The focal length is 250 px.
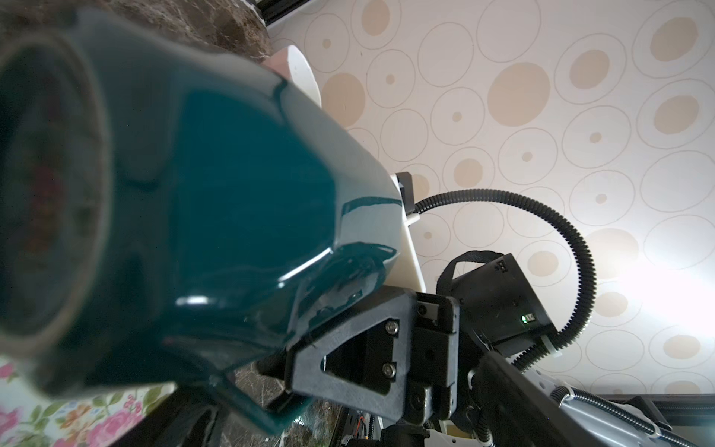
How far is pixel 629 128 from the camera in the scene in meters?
0.449

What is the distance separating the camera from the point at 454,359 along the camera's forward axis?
0.151m

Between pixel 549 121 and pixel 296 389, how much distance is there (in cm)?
59.8

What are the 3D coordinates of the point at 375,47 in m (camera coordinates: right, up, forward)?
(0.044, 0.344, 0.520)

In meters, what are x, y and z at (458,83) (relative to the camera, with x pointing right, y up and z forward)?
(0.208, 0.262, 0.500)

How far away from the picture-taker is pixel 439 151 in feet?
1.780

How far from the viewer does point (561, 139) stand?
1.575 ft

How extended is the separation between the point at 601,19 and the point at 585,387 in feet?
2.377

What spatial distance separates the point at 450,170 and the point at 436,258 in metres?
0.200

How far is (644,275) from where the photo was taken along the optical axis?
1.653ft

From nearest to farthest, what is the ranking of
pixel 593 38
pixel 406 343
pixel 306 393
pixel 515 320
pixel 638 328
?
pixel 306 393
pixel 406 343
pixel 515 320
pixel 593 38
pixel 638 328

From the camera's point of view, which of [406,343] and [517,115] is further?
[517,115]

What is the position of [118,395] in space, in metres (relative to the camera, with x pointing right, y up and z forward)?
(-0.170, -0.115, 0.179)

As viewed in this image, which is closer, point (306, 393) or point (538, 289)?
point (306, 393)

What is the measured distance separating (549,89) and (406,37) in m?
0.287

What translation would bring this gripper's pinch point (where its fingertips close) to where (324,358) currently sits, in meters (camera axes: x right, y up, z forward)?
(-0.014, -0.010, 0.027)

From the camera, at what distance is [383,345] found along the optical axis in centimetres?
14.6

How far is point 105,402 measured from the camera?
0.172 m

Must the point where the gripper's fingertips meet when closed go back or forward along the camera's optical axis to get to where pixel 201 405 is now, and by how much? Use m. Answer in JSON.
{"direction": "back", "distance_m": 0.019}

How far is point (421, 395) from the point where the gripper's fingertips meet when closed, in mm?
74

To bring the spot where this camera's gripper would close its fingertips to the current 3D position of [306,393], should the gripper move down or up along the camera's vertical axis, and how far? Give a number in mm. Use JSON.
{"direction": "down", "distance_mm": 19}

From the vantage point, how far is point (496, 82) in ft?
1.584

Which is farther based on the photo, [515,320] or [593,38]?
[593,38]

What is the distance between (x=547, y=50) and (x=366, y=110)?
1.129 feet

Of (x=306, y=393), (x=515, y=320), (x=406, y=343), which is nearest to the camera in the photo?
(x=306, y=393)

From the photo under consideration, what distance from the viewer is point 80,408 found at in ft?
0.528

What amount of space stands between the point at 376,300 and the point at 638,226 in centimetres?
64.0
